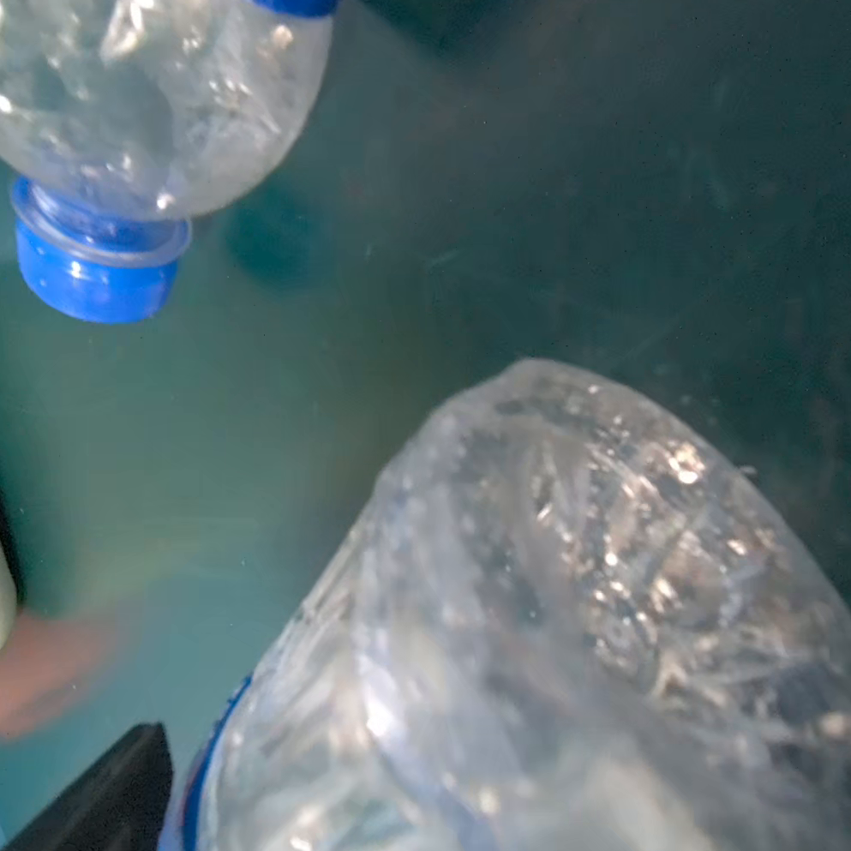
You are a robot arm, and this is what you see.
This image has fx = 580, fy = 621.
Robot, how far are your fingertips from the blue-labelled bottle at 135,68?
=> 10.6 cm
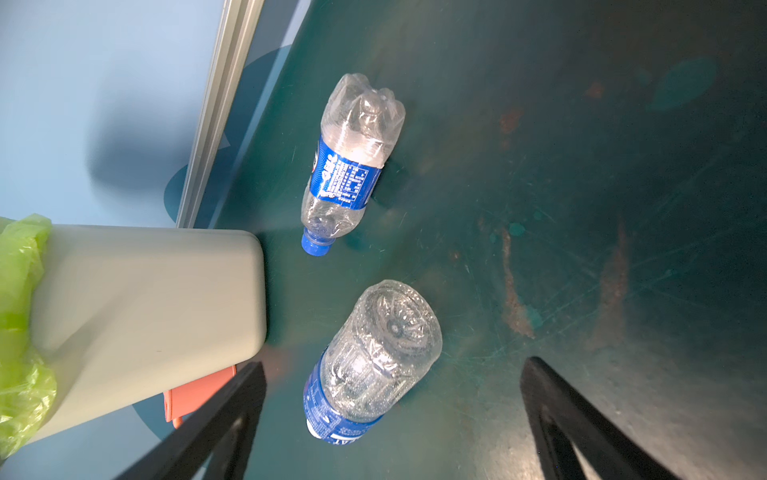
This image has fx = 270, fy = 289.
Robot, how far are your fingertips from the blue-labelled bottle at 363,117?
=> 15.1 cm
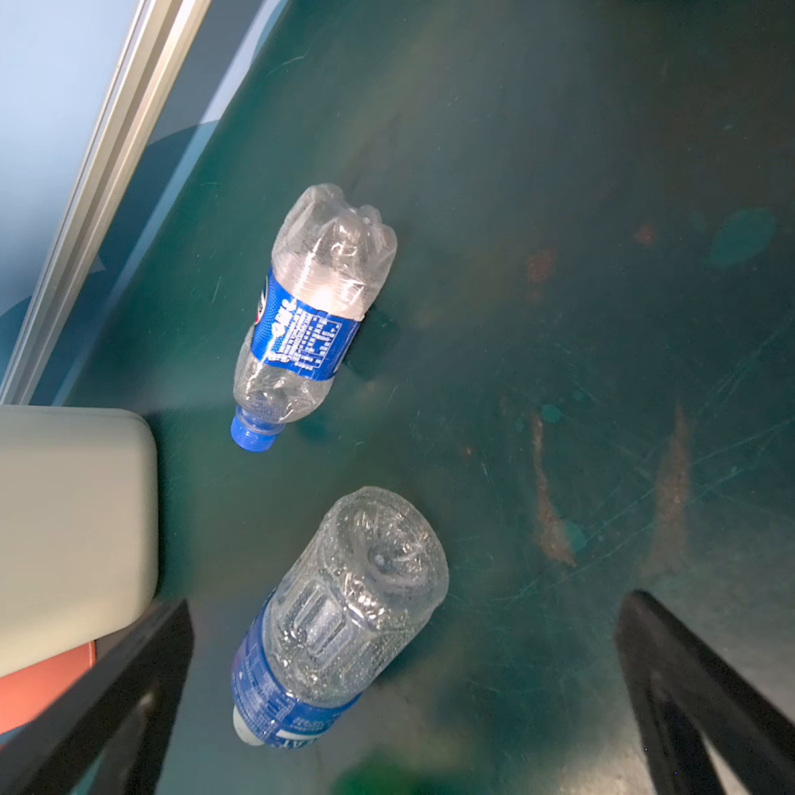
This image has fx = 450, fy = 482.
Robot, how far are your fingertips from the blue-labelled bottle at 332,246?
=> 16.2 cm
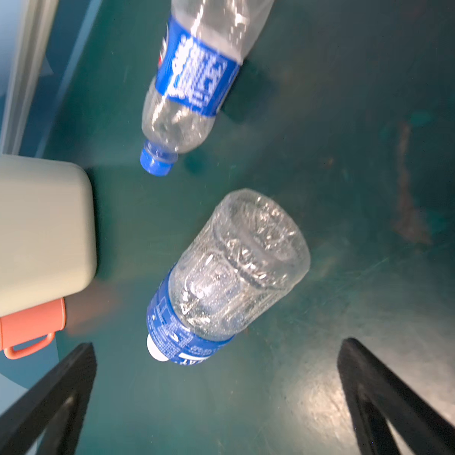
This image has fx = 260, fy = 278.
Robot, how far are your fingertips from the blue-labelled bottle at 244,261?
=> 4.7 cm
